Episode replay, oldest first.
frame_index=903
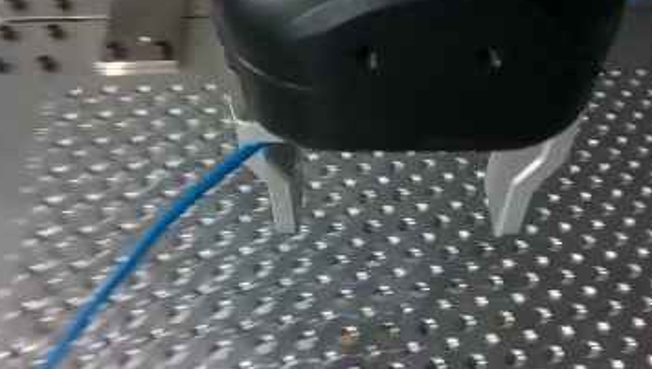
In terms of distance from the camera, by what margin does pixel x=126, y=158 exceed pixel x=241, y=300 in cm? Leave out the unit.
4.7
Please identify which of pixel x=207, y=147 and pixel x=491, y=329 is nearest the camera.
pixel x=491, y=329
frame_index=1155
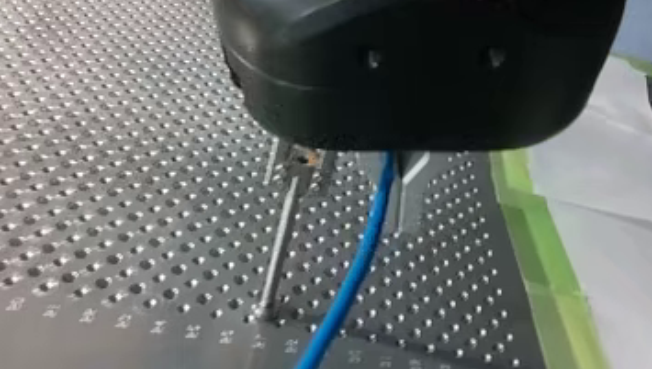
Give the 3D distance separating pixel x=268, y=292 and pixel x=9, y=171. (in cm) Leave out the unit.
20.9
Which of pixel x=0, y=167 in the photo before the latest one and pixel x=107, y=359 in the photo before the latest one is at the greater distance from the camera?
pixel x=0, y=167 in the photo before the latest one
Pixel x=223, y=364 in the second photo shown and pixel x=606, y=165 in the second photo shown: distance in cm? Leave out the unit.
49.2
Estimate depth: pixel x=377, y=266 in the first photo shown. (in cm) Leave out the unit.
29.2
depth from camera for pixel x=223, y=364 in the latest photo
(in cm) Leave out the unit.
32.5
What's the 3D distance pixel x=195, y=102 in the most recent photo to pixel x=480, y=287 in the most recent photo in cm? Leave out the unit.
30.0
